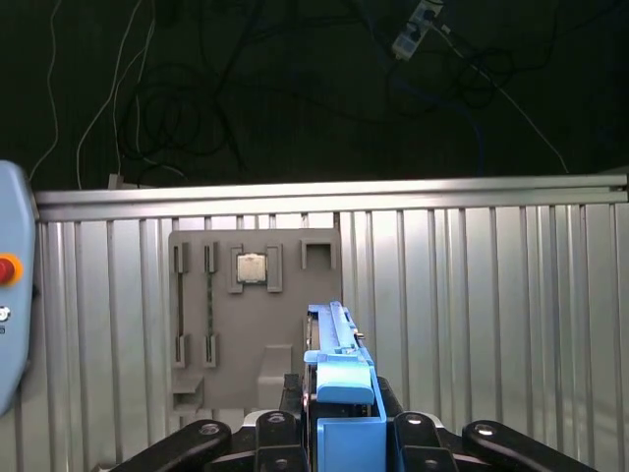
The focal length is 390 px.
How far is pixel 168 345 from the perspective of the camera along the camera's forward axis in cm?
47.7

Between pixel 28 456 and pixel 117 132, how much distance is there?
1.092 m

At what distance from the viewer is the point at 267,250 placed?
0.464m

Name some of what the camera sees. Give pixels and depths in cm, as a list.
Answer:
- processor chip (254,266): 46.1 cm
- worktop (472,314): 49.4 cm
- disk (333,339): 16.8 cm
- grey fixture plate (217,333): 46.8 cm

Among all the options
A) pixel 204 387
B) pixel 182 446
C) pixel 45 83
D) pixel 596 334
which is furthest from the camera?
pixel 45 83

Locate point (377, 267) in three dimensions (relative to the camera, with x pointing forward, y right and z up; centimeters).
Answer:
(48.8, 7.9, -3.3)

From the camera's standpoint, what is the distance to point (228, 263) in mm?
463

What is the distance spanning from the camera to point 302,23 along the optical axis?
4.310 ft

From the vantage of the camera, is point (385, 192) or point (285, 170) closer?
point (385, 192)

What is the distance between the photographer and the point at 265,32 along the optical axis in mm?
1310

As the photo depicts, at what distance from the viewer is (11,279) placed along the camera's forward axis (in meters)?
0.435

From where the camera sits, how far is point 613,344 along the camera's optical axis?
502 millimetres

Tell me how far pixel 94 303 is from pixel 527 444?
1.626 feet

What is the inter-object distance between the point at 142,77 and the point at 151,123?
160 millimetres

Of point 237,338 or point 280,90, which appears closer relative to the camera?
point 237,338

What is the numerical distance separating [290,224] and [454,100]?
1108 millimetres

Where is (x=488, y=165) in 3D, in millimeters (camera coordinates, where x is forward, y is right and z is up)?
(1353, 610, 265)

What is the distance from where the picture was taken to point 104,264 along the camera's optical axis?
474 millimetres
